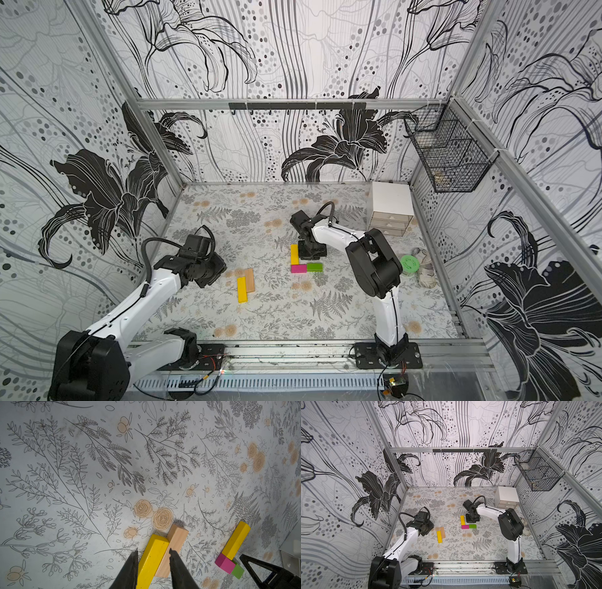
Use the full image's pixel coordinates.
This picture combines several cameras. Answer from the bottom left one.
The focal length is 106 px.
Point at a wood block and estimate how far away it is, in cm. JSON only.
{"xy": [176, 537], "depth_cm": 18.1}
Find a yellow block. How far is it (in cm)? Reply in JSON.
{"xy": [151, 558], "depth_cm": 17.1}
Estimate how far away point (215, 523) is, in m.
0.234
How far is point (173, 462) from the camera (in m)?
0.165
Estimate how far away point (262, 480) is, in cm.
26.9
